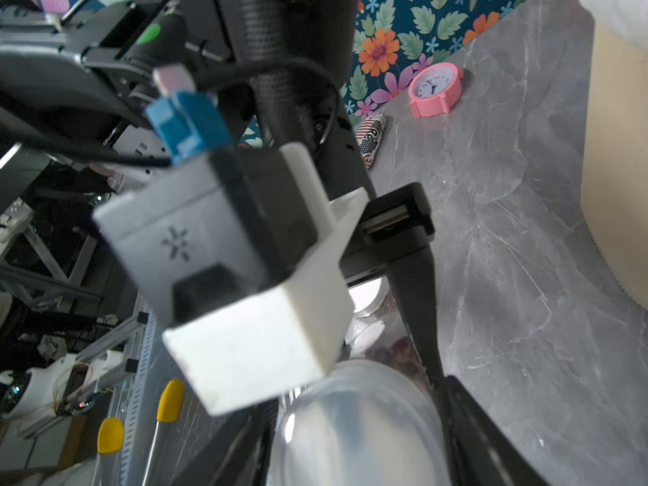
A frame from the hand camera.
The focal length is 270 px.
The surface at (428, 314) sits 122 mm from the camera.
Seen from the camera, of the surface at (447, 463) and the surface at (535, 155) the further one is the surface at (535, 155).
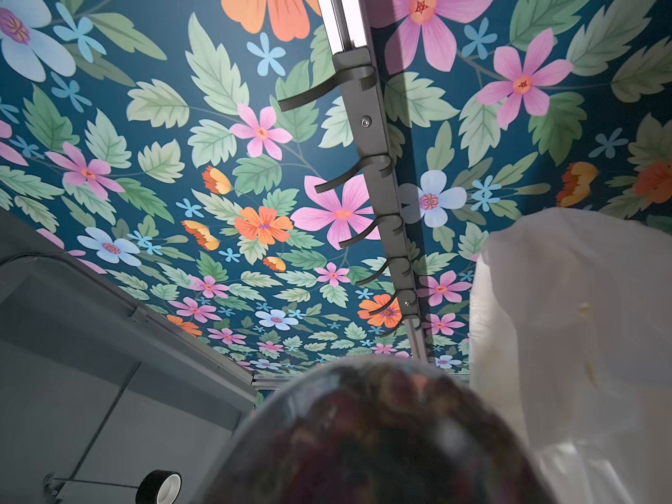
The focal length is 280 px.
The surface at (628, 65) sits 208 mm from the camera.
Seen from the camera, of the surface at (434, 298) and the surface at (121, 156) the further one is the surface at (434, 298).
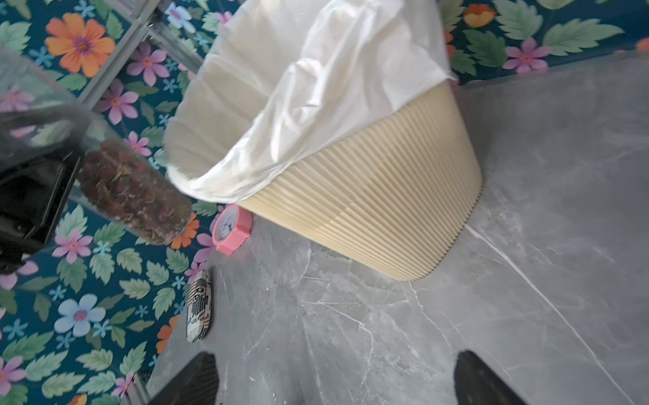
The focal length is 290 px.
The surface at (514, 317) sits 310 mm from the camera.
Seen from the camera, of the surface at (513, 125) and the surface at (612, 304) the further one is the surface at (513, 125).
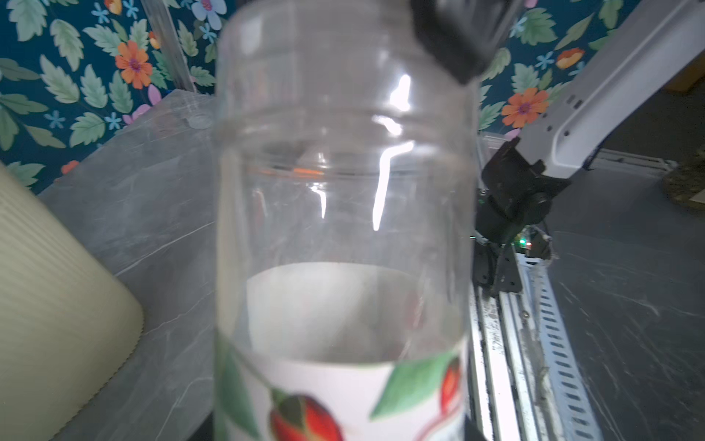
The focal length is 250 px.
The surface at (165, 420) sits 257 mm from the camera.
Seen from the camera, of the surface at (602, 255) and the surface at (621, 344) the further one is the surface at (602, 255).
